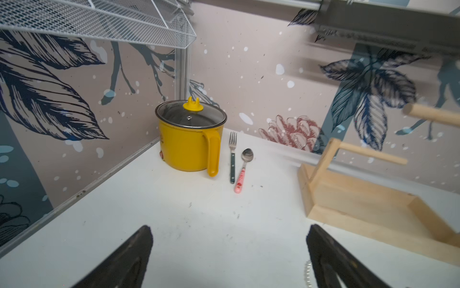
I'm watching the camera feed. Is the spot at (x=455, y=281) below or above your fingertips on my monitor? Below
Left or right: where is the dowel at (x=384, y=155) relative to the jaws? Right
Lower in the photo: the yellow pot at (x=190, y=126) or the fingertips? The fingertips
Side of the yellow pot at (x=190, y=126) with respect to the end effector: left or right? Left
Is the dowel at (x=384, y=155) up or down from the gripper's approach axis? Down
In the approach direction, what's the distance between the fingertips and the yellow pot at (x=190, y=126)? ~24.7 centimeters
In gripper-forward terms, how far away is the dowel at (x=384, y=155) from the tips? ~21.3 centimeters
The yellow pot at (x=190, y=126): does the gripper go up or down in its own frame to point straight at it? Down
